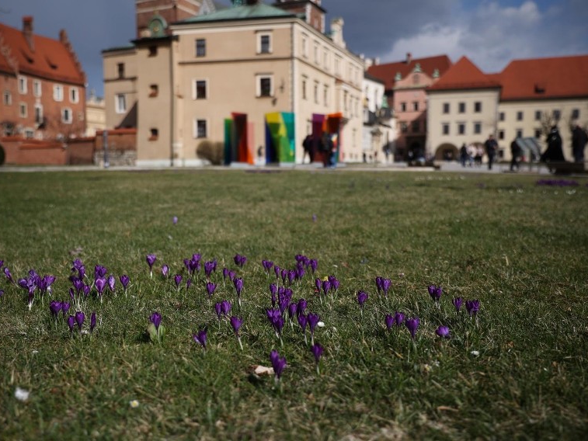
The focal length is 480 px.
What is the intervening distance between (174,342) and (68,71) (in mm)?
88880

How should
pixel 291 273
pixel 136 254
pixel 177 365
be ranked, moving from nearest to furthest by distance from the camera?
1. pixel 177 365
2. pixel 291 273
3. pixel 136 254

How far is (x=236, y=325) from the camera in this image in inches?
88.4

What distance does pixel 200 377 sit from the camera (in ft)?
6.69

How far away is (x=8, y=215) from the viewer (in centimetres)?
778

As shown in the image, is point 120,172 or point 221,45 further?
point 221,45

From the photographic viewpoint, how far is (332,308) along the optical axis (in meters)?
2.95

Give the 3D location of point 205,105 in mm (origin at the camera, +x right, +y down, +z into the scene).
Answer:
(-8377, -10830, 45319)

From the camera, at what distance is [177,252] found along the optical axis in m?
4.78

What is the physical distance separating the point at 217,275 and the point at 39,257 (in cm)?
199

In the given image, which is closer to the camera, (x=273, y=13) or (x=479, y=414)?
(x=479, y=414)

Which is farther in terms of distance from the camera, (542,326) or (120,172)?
(120,172)

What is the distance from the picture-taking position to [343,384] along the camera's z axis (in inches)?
78.5

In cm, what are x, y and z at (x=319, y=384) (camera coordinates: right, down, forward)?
(11, 68, 200)

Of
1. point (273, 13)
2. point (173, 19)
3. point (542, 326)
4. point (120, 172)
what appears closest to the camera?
point (542, 326)

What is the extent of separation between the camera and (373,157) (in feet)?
236

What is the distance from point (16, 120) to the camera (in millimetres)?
69131

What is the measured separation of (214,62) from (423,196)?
126 feet

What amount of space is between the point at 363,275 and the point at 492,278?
96 centimetres

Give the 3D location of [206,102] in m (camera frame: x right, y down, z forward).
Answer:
(-8.30, -11.12, 45.32)

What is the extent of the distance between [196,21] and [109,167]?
1663 centimetres

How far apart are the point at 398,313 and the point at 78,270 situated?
2441 mm

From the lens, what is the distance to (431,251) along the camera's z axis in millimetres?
4670
